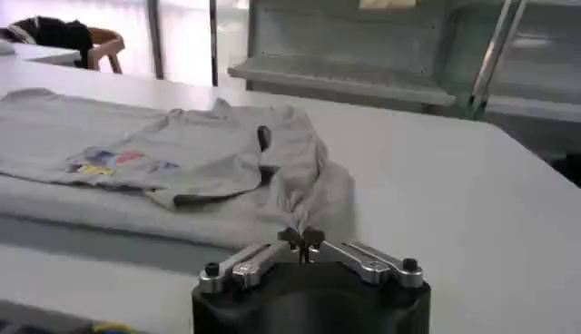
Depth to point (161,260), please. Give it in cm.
~24.2 centimeters
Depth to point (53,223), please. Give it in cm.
~26.7 centimeters
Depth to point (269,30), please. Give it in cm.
~148.9 centimeters
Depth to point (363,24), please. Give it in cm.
~140.2 centimeters
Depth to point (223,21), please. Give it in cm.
~162.8 centimeters
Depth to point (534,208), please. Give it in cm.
~36.5 centimeters
